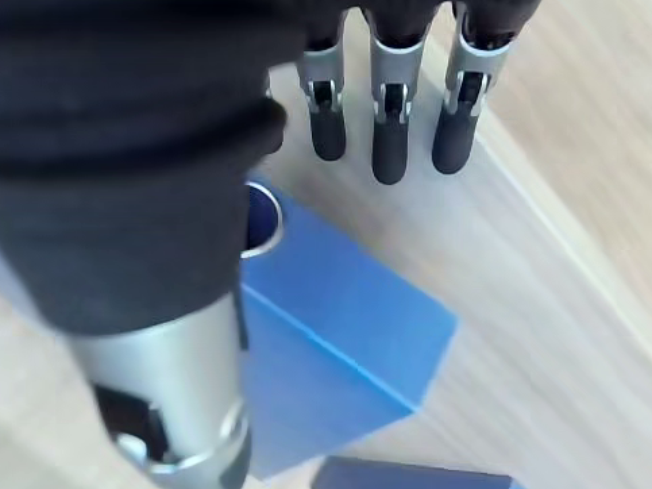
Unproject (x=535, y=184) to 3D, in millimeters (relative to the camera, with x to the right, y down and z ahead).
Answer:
(77, -22, 148)

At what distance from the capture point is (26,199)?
49 mm

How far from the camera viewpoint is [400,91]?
0.435 ft

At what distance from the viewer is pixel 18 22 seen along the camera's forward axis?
1.57 inches

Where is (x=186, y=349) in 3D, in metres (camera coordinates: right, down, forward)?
(-0.022, 0.016, 0.066)

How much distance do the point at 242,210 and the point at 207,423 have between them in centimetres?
4.0

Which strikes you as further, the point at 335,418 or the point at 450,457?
the point at 450,457

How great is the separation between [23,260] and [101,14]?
1.31 inches

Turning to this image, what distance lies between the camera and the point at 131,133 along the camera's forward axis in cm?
4.7

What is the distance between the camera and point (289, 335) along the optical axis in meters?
0.143

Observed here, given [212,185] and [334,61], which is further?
[334,61]

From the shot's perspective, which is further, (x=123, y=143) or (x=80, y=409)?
(x=80, y=409)

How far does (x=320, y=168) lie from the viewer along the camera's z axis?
7.20 inches

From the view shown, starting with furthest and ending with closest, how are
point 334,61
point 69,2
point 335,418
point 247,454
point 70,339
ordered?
point 335,418 → point 334,61 → point 247,454 → point 70,339 → point 69,2

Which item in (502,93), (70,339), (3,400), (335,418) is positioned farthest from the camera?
(502,93)

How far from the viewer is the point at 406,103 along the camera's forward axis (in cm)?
13.8

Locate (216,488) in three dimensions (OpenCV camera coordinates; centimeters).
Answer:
(-2.2, 4.9, 8.4)

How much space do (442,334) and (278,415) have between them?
96mm

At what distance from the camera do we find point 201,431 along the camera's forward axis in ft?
0.242

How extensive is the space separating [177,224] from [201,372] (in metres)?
0.028

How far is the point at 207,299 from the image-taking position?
6.5 centimetres

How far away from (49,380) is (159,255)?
343mm

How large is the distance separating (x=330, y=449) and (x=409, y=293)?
0.095 meters
